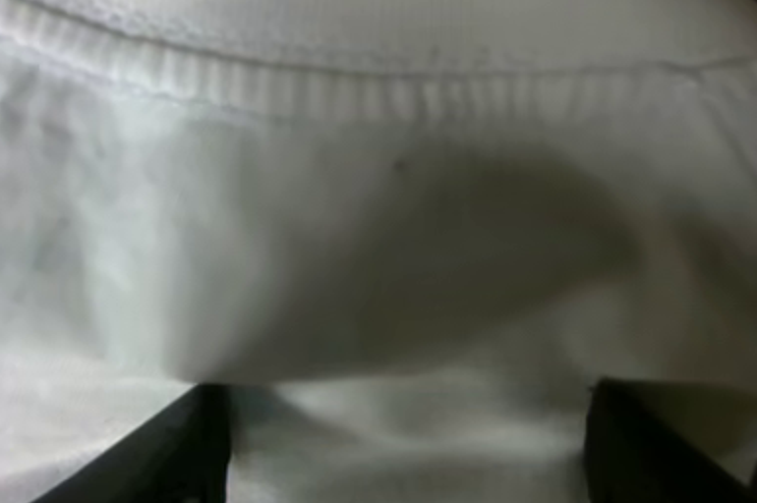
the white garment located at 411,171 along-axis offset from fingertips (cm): 1.1
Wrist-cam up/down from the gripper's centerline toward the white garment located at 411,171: up
